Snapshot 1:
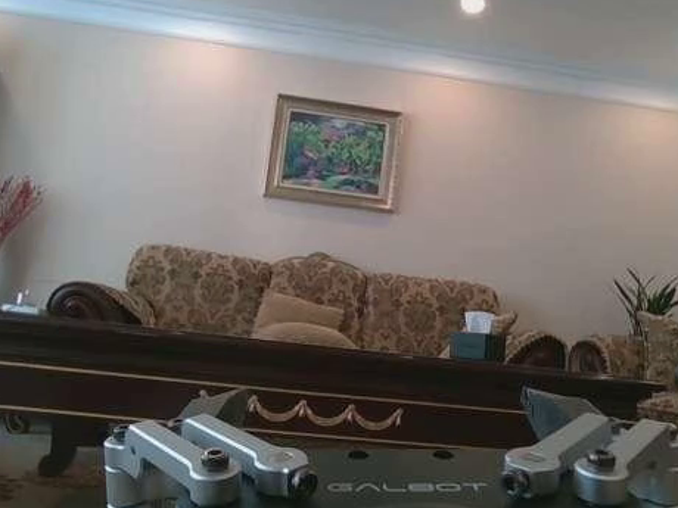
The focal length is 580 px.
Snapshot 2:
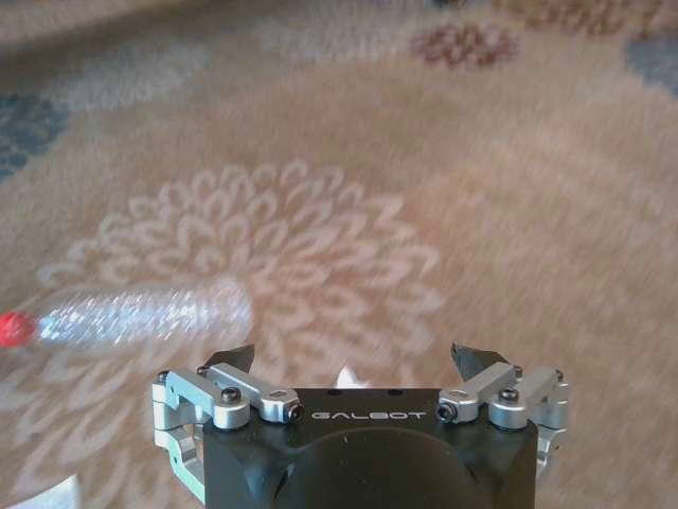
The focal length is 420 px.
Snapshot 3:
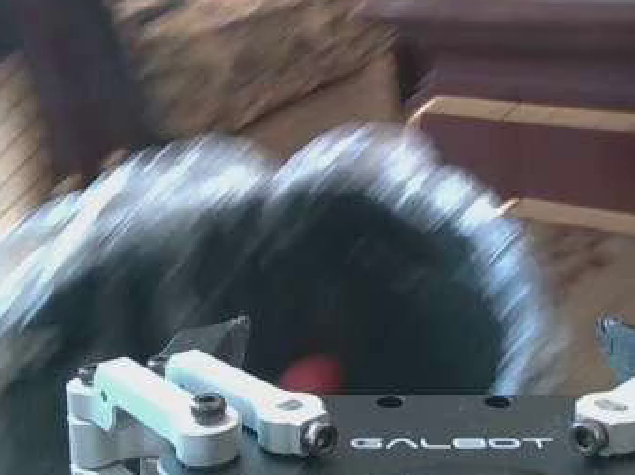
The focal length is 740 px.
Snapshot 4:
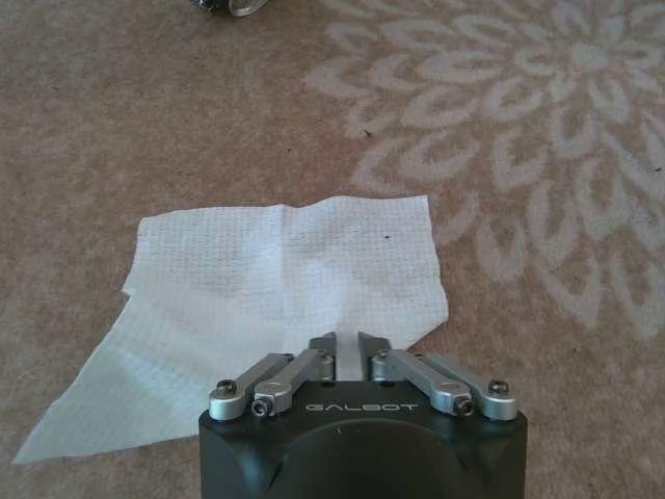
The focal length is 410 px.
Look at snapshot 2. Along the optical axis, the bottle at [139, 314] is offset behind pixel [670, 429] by 0.12m.
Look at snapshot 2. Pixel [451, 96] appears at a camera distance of 0.67m.
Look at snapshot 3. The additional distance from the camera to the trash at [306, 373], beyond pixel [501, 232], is 0.08m.
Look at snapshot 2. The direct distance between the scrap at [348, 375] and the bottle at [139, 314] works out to 0.23m.
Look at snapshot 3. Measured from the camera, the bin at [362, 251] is 0.33m away.
